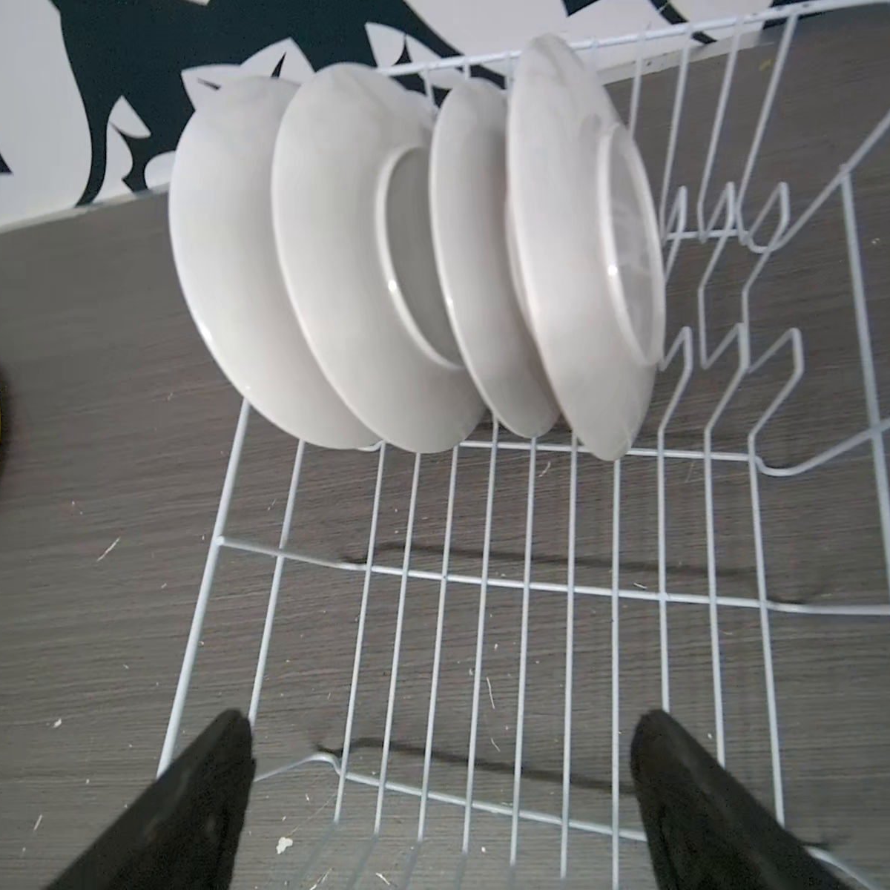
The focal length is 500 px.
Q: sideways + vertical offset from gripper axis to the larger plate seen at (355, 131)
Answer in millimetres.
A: 53 left; 109 up
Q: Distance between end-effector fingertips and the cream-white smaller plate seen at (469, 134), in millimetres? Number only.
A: 233
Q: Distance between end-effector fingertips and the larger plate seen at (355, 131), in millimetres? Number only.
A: 248
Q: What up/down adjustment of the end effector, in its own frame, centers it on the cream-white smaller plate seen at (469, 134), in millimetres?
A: 107 up
